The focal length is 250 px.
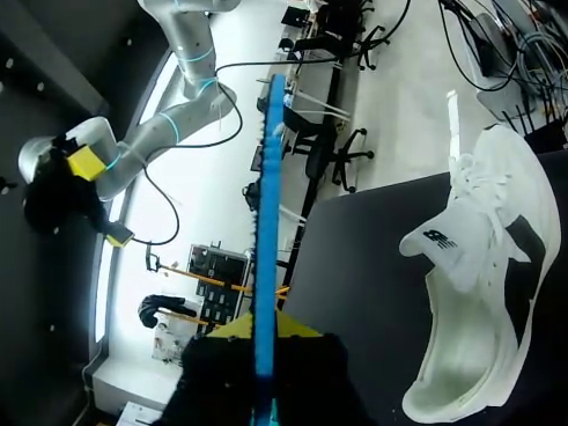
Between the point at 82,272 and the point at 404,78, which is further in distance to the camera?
the point at 82,272

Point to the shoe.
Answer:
[481, 267]

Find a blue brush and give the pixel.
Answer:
(266, 220)

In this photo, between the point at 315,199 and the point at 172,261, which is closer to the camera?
the point at 172,261

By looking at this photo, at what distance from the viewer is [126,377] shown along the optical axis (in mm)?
2428

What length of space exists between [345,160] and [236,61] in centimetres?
236.5

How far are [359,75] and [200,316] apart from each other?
361.4 centimetres

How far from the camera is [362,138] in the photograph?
2352 millimetres

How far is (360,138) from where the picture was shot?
2.410 m

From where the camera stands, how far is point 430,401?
121mm

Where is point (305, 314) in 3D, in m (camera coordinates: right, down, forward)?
(0.069, 0.296, 0.674)

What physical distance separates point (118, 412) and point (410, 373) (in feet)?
13.695

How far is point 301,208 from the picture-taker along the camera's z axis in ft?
11.070

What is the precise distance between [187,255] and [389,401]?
3.135 metres

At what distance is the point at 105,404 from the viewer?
2.015m

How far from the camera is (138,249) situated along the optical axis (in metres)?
2.902

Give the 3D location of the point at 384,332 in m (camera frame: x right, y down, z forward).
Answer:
(0.168, 0.190, 0.338)

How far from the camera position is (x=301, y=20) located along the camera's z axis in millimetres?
3014

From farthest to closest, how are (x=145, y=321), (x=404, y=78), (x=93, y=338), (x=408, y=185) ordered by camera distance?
1. (x=93, y=338)
2. (x=145, y=321)
3. (x=404, y=78)
4. (x=408, y=185)
